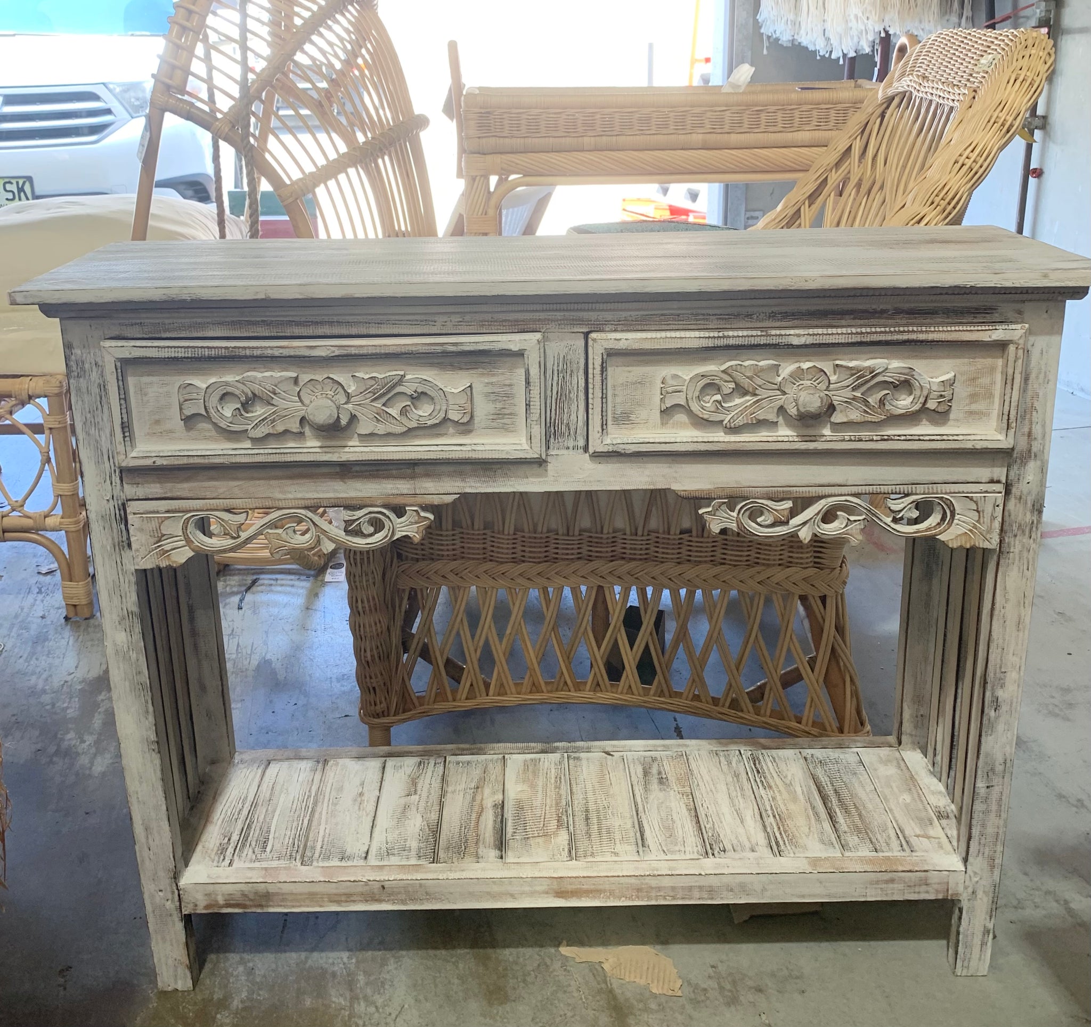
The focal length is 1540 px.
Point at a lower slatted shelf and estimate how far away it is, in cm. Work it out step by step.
Position in the image: (572, 829)
Edges: (201, 834), (953, 823)
Apparent size = sqrt((953 - 201)^2 + (834 - 823)^2) = 752 px
True size ≈ 90.8 cm
Depth = focal length * true size / apparent size = 1540 * 90.8 / 752 = 185.9 cm
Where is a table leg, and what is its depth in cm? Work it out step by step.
Position in the image: (129, 671)
Edges: (80, 322), (178, 988)
Apparent size = sqrt((178 - 80)^2 + (988 - 322)^2) = 673 px
True size ≈ 74.3 cm
Depth = focal length * true size / apparent size = 1540 * 74.3 / 673 = 170.0 cm
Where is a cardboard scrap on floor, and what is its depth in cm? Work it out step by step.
Position in the image: (633, 966)
Edges: (561, 945), (681, 980)
Apparent size = sqrt((681 - 561)^2 + (980 - 945)^2) = 125 px
True size ≈ 14.9 cm
Depth = focal length * true size / apparent size = 1540 * 14.9 / 125 = 183.6 cm
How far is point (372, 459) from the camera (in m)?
1.605
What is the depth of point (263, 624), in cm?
274.1
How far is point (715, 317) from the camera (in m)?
1.566
